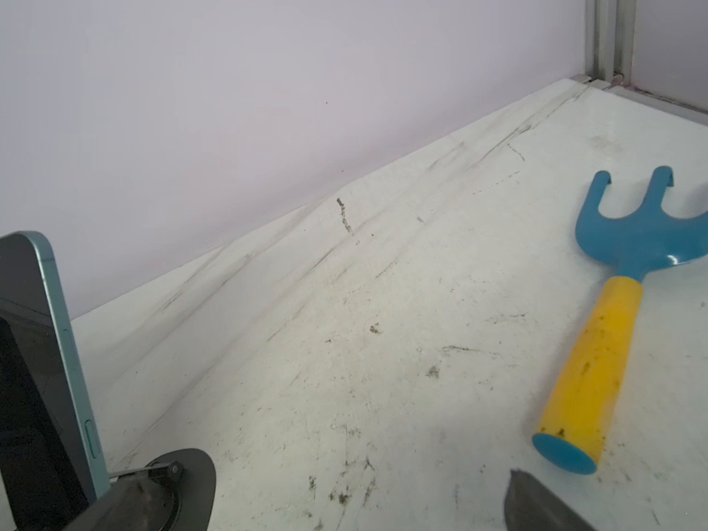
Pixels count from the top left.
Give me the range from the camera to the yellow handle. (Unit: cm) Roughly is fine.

16 cm.

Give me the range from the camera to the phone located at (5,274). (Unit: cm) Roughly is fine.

18 cm.

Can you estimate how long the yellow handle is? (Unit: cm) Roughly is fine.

10 cm.

